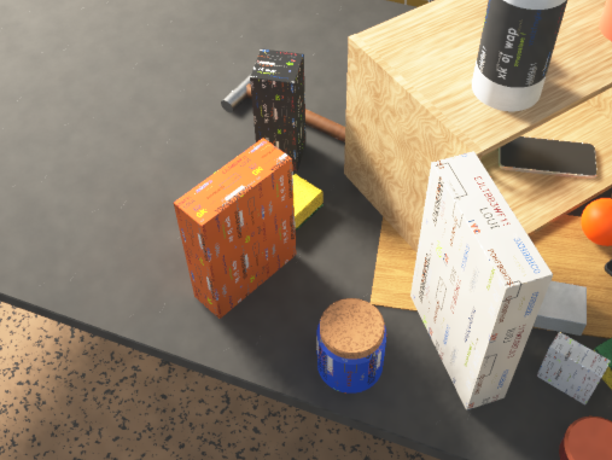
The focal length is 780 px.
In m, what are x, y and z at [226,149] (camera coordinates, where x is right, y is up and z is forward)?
(-0.136, 0.138, 1.336)

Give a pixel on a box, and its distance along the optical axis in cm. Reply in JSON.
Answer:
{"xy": [563, 308], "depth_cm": 109.2}

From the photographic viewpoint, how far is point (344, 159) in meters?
1.267

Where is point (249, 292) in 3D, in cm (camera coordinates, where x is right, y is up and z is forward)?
(-8.3, -9.2, 115.2)

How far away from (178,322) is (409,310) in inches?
13.10

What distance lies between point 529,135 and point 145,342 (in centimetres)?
71.7

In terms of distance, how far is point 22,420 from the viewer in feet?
5.663

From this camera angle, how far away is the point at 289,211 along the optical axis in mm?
1103

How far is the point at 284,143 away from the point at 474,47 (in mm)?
349

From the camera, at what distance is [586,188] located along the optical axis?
4.103ft

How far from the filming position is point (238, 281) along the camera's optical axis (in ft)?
3.636

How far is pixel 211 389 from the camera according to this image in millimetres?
1763

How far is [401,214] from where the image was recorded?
3.864 feet

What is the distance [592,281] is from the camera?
1156 millimetres

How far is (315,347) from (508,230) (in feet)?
1.187
